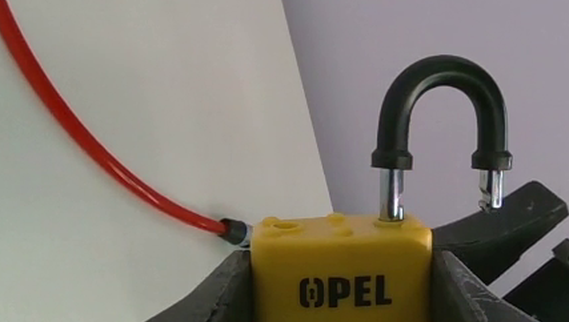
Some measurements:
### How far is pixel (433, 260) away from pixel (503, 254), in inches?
The distance is about 3.8 inches.

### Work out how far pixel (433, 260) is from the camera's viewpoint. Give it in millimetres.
About 133 millimetres.

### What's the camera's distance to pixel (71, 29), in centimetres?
Estimated at 48.5 centimetres.

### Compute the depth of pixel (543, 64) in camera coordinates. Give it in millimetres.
Pixel (543, 64) sits about 738 millimetres away.

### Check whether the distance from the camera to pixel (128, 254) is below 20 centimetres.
No

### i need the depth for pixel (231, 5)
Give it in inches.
28.5 inches.

